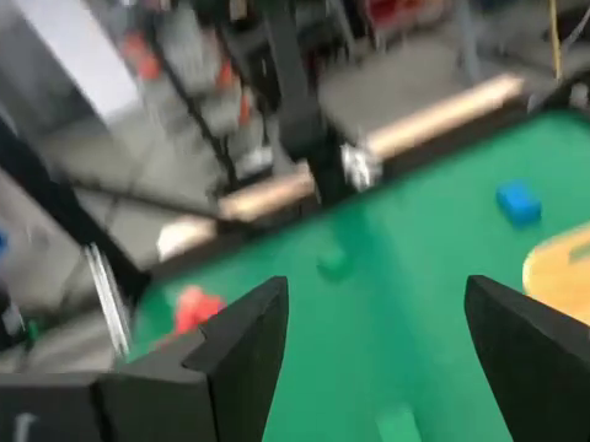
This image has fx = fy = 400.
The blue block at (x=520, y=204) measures 37 mm across.
